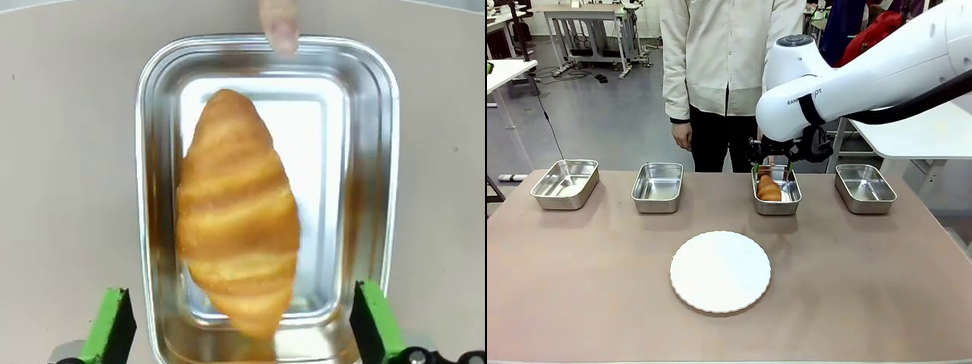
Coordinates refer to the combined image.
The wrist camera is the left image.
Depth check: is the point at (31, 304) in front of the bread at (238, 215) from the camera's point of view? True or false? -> False
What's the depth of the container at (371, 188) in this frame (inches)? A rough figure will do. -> I'd say 8 inches.
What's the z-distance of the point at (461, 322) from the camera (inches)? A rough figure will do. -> 11 inches from the camera.
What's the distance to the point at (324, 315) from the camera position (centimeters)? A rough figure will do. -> Estimated at 26 centimeters.
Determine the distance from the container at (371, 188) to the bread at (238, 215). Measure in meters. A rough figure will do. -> Looks like 0.08 meters.
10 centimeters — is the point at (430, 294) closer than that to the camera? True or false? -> False
